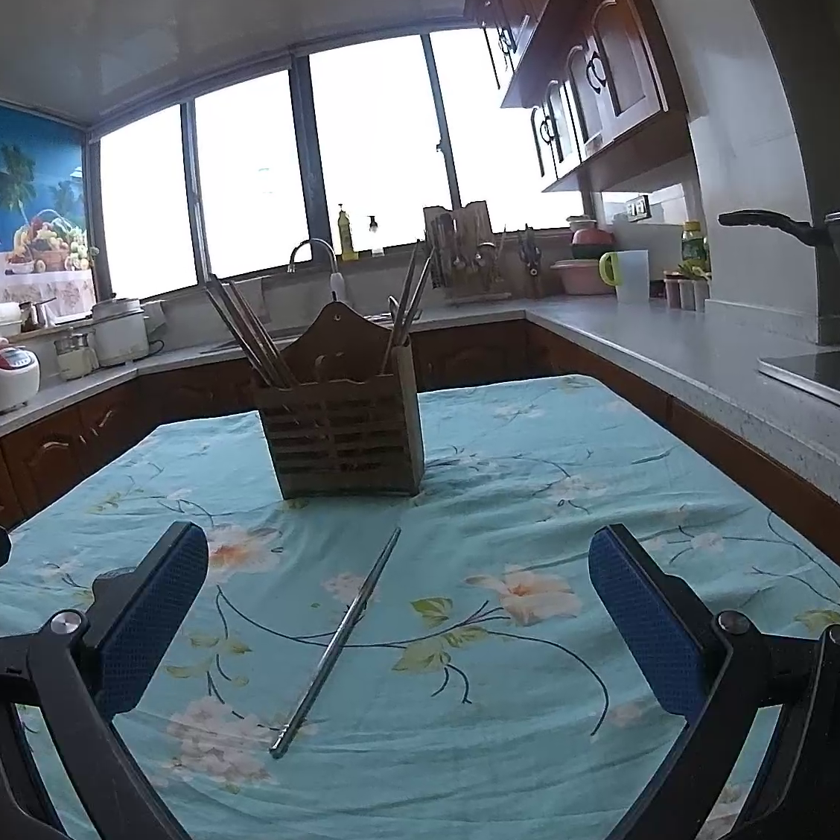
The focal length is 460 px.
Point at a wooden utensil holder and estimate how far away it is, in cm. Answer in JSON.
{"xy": [342, 437], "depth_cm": 42.8}
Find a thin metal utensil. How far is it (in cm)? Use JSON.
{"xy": [354, 611], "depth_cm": 27.1}
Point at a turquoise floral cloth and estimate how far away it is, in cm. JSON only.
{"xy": [487, 709], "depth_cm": 18.0}
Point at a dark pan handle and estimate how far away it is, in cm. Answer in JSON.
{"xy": [739, 218], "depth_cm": 49.2}
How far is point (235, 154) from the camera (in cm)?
205.4
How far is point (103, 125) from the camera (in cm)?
197.3
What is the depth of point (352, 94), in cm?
194.1
